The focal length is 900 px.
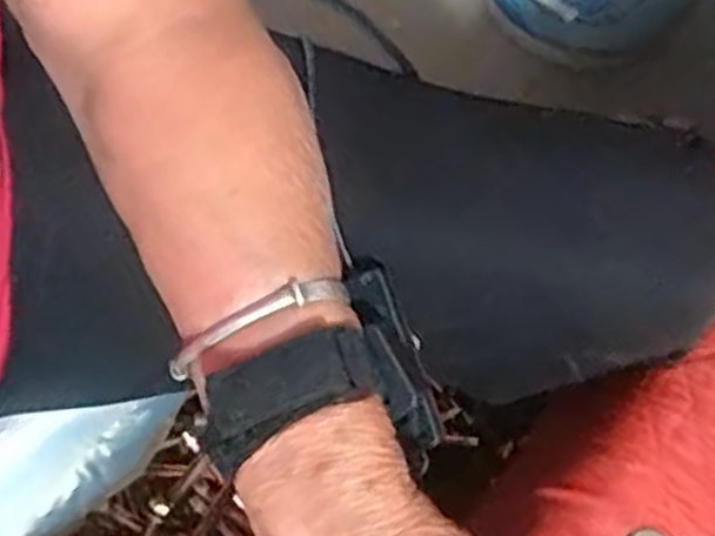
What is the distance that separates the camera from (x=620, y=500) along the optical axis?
0.351 m

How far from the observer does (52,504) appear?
47.2cm

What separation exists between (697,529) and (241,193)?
21.9 centimetres

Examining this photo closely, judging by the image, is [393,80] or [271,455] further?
[393,80]

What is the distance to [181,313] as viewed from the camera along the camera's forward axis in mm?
325

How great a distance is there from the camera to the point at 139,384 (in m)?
0.457

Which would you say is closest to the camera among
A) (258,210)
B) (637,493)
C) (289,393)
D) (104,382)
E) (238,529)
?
(289,393)

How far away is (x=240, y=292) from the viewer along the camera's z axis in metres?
0.305

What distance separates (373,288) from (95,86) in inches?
4.93

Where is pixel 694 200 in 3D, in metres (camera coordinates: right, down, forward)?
(0.127, -0.025, 0.335)

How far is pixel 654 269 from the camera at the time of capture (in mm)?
337

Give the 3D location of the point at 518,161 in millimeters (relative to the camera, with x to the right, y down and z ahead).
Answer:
(65, -43, 359)

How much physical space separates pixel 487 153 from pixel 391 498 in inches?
5.98

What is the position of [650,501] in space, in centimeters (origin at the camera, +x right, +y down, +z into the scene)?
(11.5, 9.2, 35.0)

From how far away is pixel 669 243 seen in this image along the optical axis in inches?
13.18

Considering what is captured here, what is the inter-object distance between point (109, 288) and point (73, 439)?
0.278 ft

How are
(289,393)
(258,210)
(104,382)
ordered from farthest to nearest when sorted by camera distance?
(104,382) → (258,210) → (289,393)

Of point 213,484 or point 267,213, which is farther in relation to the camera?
point 213,484

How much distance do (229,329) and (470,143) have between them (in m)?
0.129

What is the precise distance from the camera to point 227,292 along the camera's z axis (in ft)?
1.004

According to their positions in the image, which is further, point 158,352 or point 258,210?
point 158,352

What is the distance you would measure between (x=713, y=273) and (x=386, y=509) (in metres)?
0.150

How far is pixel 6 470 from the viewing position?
1.494 ft
